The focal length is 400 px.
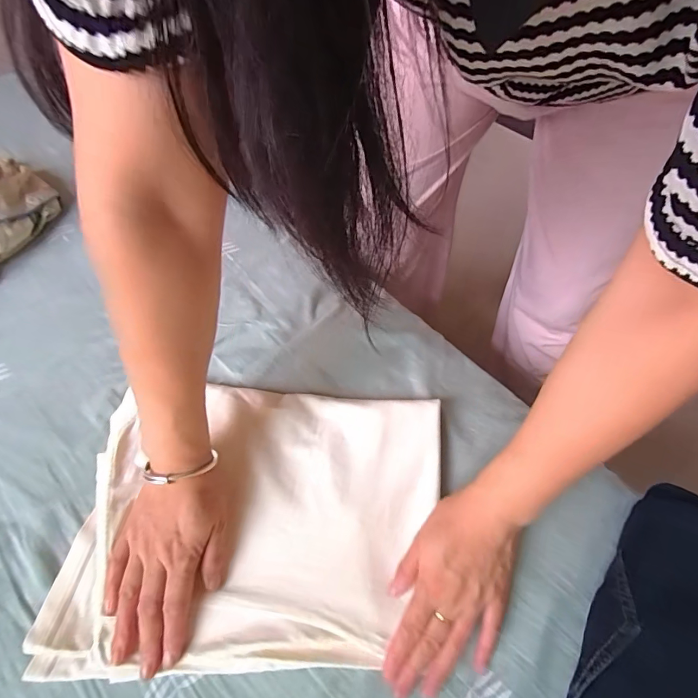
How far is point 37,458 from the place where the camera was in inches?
16.89

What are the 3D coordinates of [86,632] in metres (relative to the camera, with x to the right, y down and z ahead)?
(-0.213, 0.233, 0.336)

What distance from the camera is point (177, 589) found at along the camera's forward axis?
331mm

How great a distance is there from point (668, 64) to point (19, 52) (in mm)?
342

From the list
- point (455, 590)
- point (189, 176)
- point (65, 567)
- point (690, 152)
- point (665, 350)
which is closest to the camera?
point (690, 152)

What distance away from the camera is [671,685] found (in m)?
0.27

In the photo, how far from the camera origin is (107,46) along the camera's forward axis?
20.3 centimetres

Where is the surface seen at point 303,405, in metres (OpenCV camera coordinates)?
(-0.047, 0.063, 0.443)

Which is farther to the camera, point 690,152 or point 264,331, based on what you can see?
point 264,331

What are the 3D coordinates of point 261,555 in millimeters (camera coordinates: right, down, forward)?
(-77, 185, 359)

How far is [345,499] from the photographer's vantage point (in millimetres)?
384

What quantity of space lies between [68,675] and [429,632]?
0.938 feet

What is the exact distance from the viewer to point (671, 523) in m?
0.34

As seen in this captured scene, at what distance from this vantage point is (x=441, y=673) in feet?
1.01

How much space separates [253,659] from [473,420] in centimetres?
29.8

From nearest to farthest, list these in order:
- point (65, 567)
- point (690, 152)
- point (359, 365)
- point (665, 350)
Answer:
point (690, 152), point (665, 350), point (65, 567), point (359, 365)

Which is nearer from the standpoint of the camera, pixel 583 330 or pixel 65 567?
pixel 583 330

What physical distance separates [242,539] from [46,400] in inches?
11.13

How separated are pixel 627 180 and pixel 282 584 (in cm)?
56.3

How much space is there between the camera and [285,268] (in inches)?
23.12

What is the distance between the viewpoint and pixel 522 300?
59.7cm

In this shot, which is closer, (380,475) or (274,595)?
(274,595)

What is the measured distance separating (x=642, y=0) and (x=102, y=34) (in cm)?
24.0
